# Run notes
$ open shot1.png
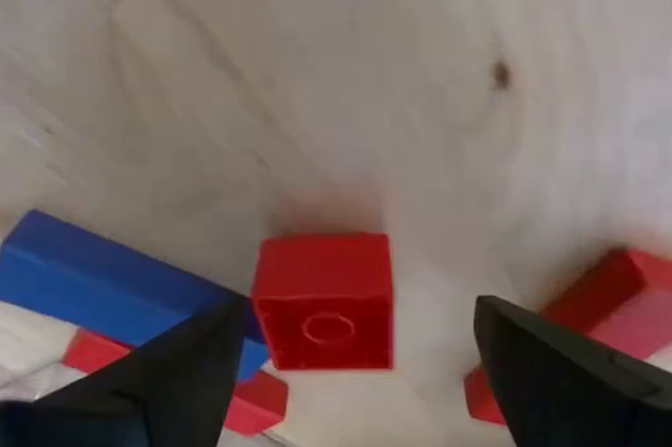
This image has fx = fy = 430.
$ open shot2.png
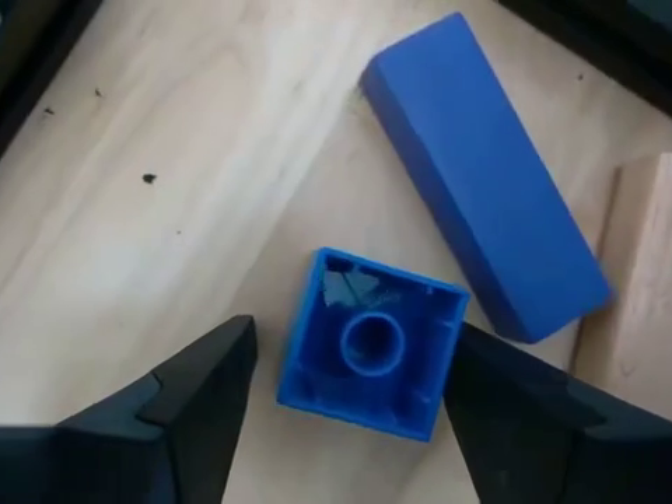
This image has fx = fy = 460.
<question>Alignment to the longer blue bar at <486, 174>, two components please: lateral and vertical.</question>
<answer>Right by 1.2 in, then up by 1.5 in</answer>
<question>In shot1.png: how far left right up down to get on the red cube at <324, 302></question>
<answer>Left by 0.4 in, then up by 0.4 in</answer>
